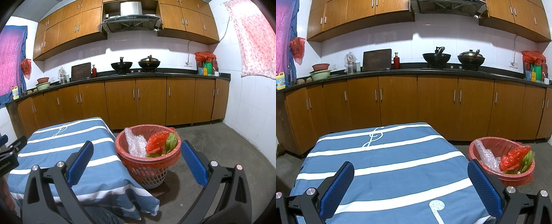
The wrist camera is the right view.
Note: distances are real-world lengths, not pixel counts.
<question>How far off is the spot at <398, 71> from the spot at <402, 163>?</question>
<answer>100.4 cm</answer>
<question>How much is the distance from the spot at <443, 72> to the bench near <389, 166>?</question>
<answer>101.6 cm</answer>
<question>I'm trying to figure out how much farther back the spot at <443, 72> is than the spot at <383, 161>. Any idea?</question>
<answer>77.7 cm</answer>
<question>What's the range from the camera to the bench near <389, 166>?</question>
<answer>37.4 cm</answer>
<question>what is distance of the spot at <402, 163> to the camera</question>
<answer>39.6 cm</answer>
